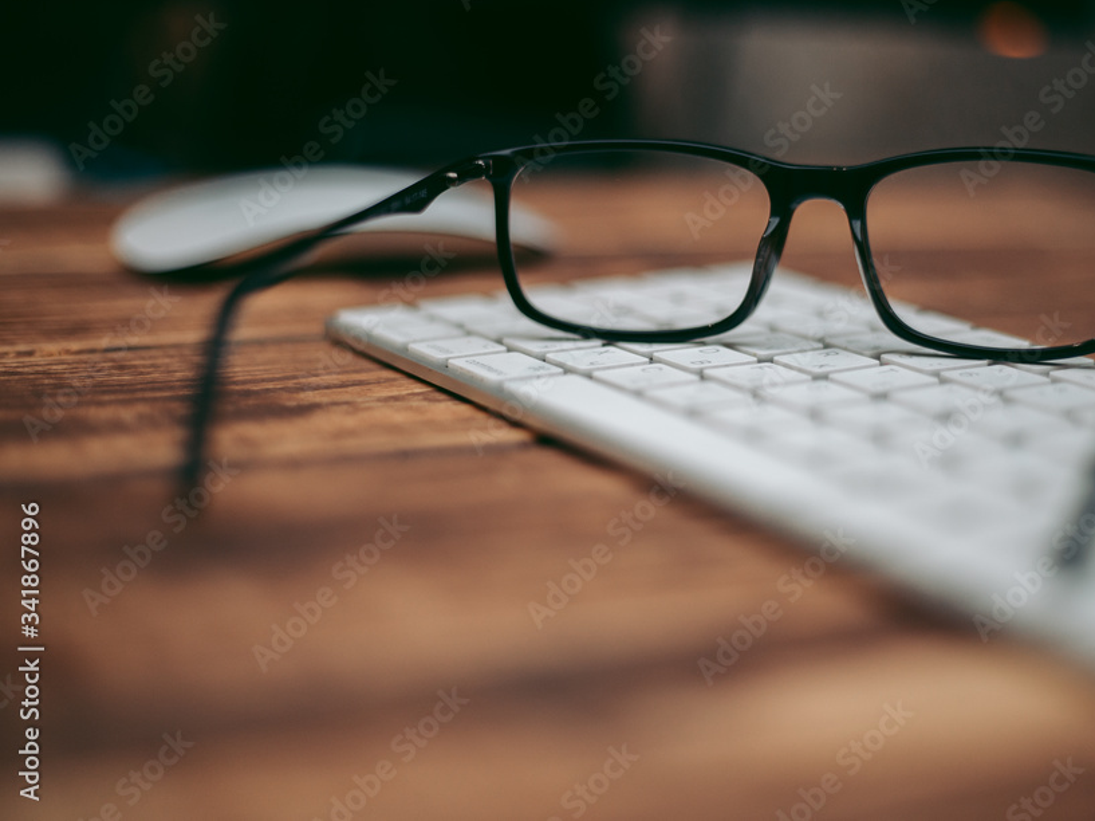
What's the eyeglass nose bridge near 819,189's width, in cm? A rough figure will do. Just the number. -> 2
Let me know the length of the white computer mouse near 292,213. Give it in cm. A rough figure will do. Just the number. -> 11
Report the point-to-point distance between the black eyeglass frame near 828,188 and the white computer mouse near 292,213. Give it in cm. A rough figure will do. Just the number. -> 14
Need depth of the white computer mouse near 292,213 from the camera. Give it in cm. A rough figure will do. Just the number. -> 37
